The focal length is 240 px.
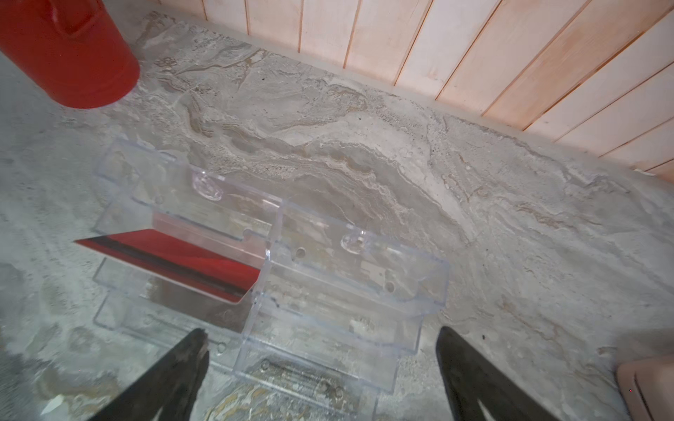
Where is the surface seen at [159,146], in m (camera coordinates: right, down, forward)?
(-0.170, -0.059, 0.244)

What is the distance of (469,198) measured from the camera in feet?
0.896

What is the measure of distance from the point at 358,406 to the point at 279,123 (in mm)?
266

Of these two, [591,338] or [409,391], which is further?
[591,338]

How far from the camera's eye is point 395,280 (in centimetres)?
22.6

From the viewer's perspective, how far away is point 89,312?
0.603 ft

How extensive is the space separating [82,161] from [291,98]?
0.220m

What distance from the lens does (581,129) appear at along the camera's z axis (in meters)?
0.316

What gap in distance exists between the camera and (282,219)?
0.233m

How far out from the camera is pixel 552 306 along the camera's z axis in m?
0.239

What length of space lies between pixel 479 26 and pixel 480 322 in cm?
29.9

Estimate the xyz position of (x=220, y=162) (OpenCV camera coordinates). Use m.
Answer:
(-0.108, -0.044, 0.246)

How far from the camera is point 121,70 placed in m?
0.244

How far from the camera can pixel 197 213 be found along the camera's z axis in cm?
22.3

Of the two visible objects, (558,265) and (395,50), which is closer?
(558,265)

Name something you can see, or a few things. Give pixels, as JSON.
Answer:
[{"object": "red credit card", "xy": [174, 263]}, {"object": "clear acrylic rack", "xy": [328, 276]}]

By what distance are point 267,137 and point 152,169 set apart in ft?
0.384

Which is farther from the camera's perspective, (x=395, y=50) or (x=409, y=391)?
(x=395, y=50)
